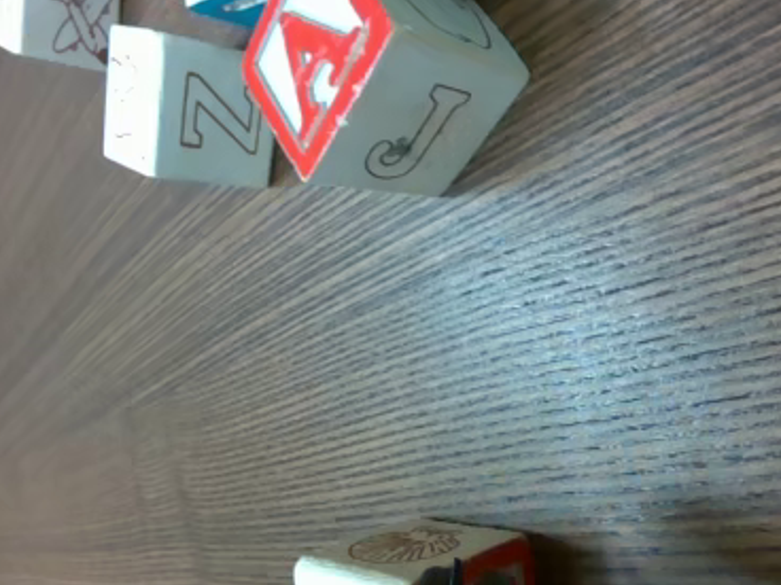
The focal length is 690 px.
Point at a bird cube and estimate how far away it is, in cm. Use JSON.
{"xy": [383, 64], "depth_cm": 9.6}
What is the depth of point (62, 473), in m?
0.31
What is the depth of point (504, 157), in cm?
12.0
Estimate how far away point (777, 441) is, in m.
0.09
